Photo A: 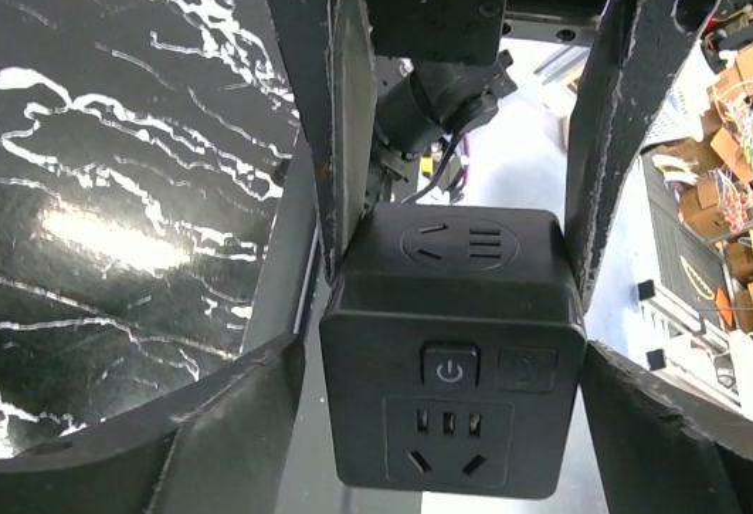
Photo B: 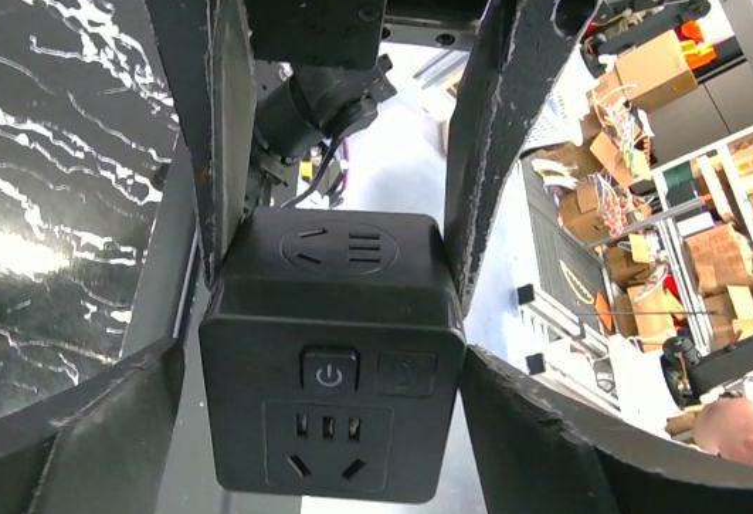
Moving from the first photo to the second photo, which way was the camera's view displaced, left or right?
Right.
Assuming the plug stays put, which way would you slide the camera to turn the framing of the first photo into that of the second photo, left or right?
Right.
